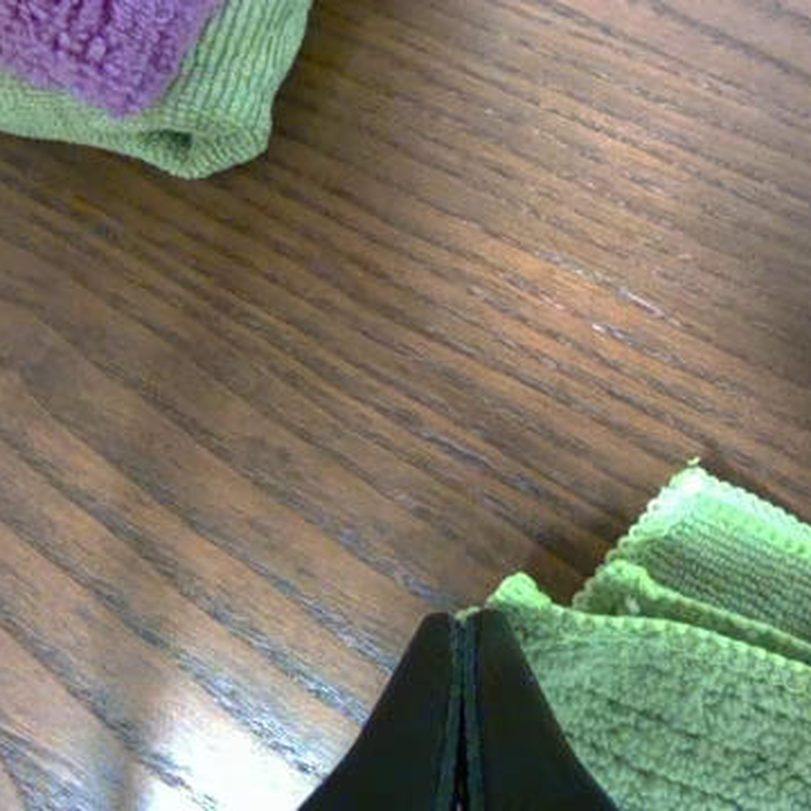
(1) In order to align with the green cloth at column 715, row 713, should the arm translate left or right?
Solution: The answer is right.
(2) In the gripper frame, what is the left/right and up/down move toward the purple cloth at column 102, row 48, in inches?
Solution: Shift 2 in to the left and 3 in up.
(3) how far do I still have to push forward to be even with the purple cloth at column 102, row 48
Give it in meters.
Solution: Around 0.05 m forward.
